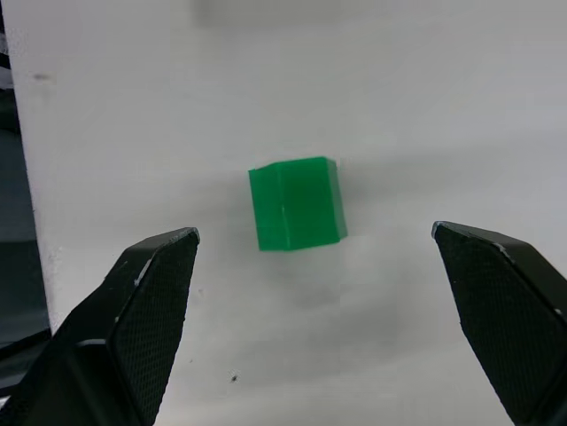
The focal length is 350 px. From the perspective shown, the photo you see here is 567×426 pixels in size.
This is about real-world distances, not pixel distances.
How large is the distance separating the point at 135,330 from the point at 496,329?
7.3 centimetres

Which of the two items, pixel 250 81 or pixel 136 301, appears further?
pixel 250 81

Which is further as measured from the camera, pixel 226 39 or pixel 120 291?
pixel 226 39

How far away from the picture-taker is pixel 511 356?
0.224ft

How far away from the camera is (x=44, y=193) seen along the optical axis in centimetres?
13.8

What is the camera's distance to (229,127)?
143 mm

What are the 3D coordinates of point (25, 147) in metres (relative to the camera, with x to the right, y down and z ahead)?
(-0.105, -0.025, 0.139)

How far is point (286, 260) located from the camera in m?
0.139

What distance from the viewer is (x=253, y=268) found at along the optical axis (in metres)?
0.136

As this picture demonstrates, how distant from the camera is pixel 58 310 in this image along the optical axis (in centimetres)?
13.5

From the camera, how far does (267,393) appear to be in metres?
0.136

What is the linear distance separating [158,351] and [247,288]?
0.066 meters

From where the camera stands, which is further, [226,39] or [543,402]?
[226,39]

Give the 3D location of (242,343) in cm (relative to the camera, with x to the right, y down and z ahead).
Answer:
(-1.6, 5.1, 13.4)

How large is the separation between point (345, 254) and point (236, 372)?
0.205ft

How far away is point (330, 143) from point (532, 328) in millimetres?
100

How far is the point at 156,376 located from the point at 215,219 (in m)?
0.073

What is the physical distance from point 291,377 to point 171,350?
0.075 m

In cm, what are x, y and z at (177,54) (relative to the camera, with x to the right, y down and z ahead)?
(-4.4, -6.5, 14.4)

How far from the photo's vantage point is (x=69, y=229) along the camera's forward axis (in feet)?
0.454

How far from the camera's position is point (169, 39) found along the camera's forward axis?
0.144 meters
